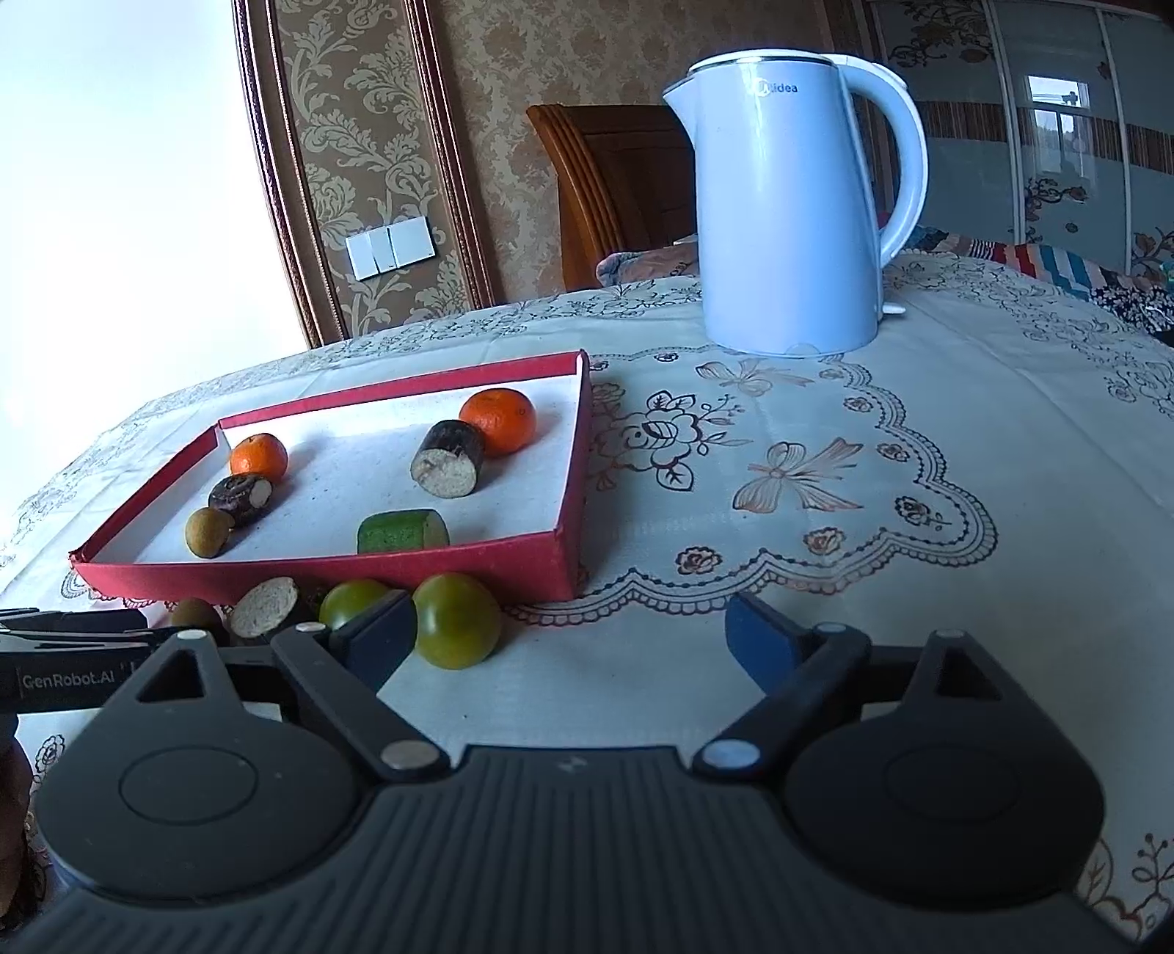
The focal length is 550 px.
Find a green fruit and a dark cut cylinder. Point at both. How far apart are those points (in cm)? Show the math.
Green fruit: pixel (458, 614), depth ≈ 17.3 cm
Dark cut cylinder: pixel (446, 465), depth ≈ 26.8 cm
Difference across the image ≈ 5.5 cm
Depth difference = 26.8 - 17.3 = 9.5 cm
Straight-line distance = √(difference across the image² + depth difference²) = √(5.5² + 9.5²) = 11.0 cm
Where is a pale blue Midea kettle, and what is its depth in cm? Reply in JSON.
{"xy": [792, 249], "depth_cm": 34.6}
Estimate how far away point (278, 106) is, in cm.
74.1
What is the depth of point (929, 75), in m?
2.137
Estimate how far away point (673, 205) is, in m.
1.326
